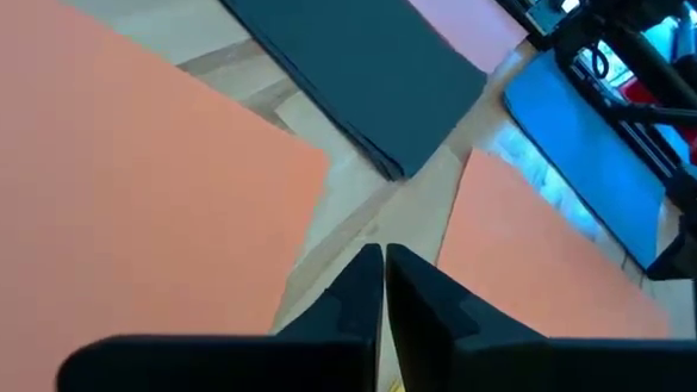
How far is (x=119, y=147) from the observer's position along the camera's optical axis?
0.224 meters

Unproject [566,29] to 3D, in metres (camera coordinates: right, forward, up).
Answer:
(0.349, 0.615, 0.267)

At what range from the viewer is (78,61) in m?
0.233

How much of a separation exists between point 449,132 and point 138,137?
0.953ft

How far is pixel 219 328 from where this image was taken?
0.210 metres

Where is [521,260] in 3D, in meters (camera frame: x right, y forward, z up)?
(0.166, 0.371, -0.062)

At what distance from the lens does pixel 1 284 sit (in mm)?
172

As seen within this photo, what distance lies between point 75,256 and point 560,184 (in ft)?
1.623

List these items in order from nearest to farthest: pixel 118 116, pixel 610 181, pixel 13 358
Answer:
pixel 13 358, pixel 118 116, pixel 610 181

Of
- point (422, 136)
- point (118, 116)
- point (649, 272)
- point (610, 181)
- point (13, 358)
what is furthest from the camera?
point (610, 181)

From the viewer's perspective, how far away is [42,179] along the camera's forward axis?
197 mm

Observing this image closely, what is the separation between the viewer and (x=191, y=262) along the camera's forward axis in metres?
0.217

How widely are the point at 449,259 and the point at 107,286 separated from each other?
0.244 metres

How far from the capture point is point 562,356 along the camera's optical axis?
34 mm

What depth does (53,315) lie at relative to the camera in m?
0.176

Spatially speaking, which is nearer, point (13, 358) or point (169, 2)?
point (13, 358)

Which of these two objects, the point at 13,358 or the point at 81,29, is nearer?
the point at 13,358

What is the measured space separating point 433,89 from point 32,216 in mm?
363

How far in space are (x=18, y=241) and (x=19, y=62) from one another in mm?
107

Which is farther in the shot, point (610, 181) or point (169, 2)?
point (610, 181)

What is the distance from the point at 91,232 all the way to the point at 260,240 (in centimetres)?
9.1

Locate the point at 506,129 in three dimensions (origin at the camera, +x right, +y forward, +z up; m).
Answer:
(0.192, 0.468, 0.081)

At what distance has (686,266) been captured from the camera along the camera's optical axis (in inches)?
16.84
